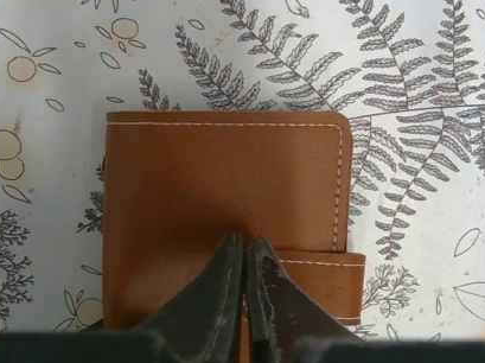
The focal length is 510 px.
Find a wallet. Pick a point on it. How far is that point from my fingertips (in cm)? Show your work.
Where the fingertips would meet: at (245, 249), depth ≈ 14.9 cm
Wallet: at (212, 173), depth ≈ 14.7 cm
Ahead = object depth − fingertip depth = 14.7 − 14.9 = -0.2 cm
Right of the fingertips ≈ -0.9 cm
Down from the fingertips ≈ -2.2 cm
Straight-line distance = √(ahead² + right² + down²) = √((-0.2)² + (-0.9)² + (-2.2)²) = 2.4 cm
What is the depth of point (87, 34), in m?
0.157
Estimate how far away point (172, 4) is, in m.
0.159
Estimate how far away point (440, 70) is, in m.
0.171
